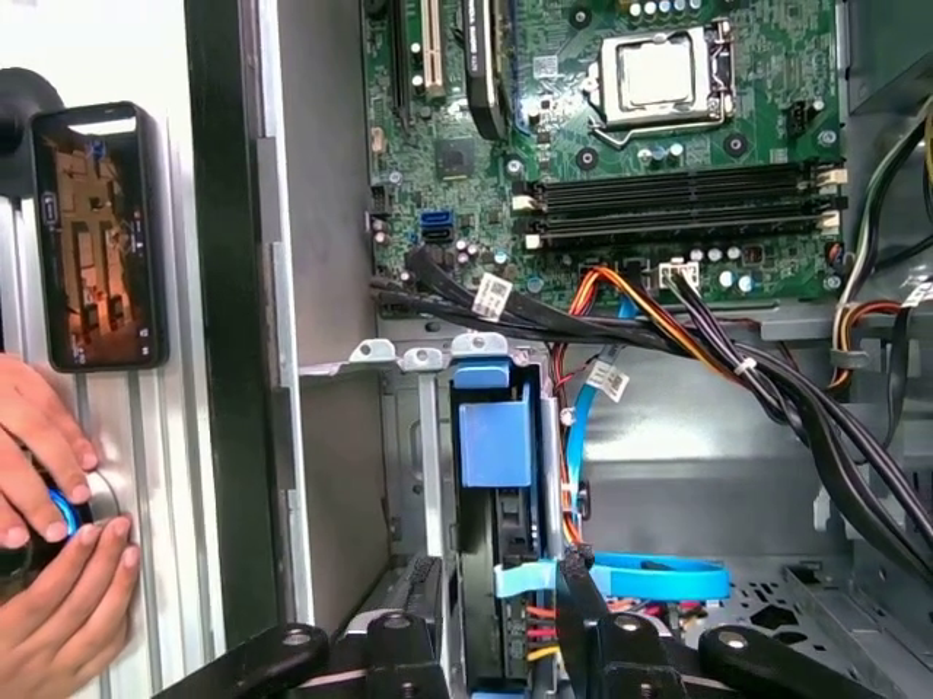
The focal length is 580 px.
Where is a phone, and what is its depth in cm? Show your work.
Pixel: (101, 233)
Edges: (87, 107), (111, 369)
Size in the image = √((111 - 87)² + (369 - 107)²) = 263 px
Real size ≈ 16.6 cm
Distance = focal length × real size / size in the image = 580 × 16.6 / 263 = 36.6 cm
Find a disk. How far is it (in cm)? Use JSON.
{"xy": [496, 444], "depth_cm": 17.8}
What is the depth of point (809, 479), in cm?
31.0
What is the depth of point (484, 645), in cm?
18.5
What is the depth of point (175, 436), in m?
0.373
